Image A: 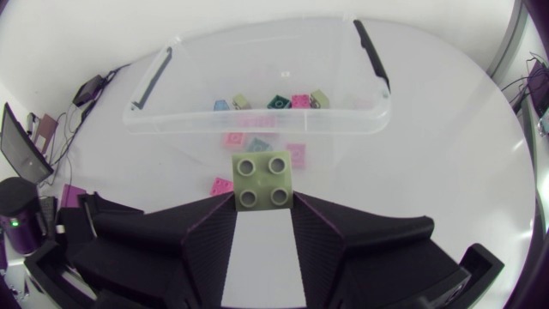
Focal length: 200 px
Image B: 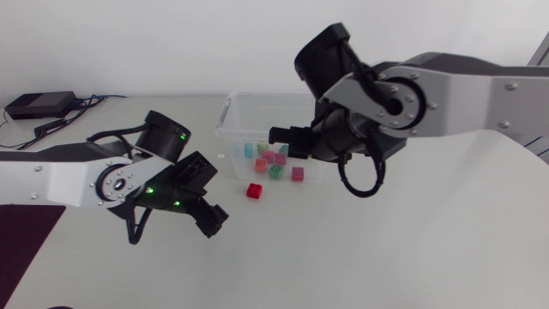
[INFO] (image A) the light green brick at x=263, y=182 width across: 3.0 centimeters
